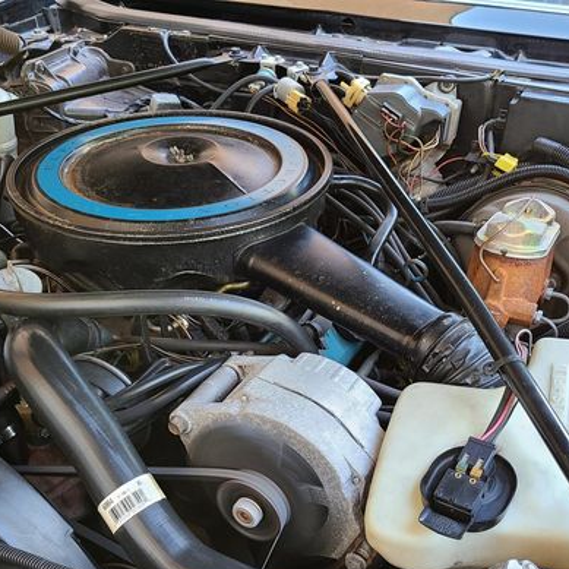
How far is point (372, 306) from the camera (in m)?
0.73
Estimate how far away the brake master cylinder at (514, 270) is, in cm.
85.5
